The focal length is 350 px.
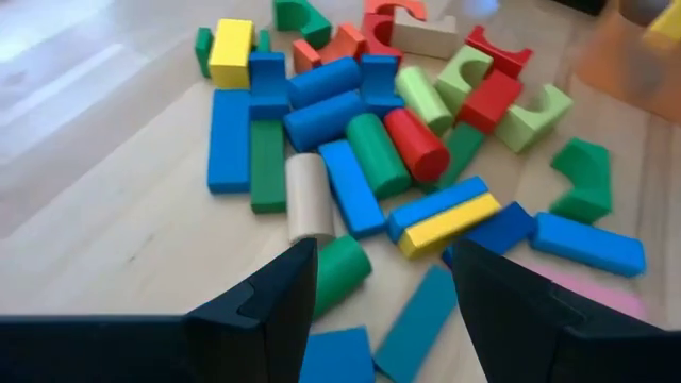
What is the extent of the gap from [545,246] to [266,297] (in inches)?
9.38

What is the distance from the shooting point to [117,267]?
215 mm

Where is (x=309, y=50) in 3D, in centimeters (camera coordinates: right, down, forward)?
(-2.9, -12.3, 29.1)

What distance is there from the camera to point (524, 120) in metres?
0.277

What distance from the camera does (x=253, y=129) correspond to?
10.32 inches

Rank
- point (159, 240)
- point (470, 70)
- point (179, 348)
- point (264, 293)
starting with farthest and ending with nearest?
point (470, 70) → point (159, 240) → point (264, 293) → point (179, 348)

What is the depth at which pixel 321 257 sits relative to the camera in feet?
0.681

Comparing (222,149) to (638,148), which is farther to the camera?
(638,148)

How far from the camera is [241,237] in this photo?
233mm

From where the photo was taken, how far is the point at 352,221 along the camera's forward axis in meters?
0.232

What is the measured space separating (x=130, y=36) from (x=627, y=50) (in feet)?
1.525

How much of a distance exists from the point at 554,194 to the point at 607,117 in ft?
0.412

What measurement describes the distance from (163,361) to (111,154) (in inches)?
10.71

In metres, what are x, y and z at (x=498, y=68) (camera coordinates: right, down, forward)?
(0.146, -0.119, 0.322)

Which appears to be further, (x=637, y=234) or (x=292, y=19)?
(x=292, y=19)

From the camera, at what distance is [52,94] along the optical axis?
278 millimetres

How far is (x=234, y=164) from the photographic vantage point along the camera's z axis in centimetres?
24.5

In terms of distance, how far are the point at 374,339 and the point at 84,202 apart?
215mm

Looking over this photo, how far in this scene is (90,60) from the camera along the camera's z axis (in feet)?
0.988

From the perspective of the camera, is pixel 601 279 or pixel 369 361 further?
pixel 601 279

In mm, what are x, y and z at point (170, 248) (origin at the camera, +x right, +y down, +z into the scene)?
(-113, 35, 225)

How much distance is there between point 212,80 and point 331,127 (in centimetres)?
12.4

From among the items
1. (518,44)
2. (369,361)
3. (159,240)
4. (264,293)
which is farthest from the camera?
(518,44)
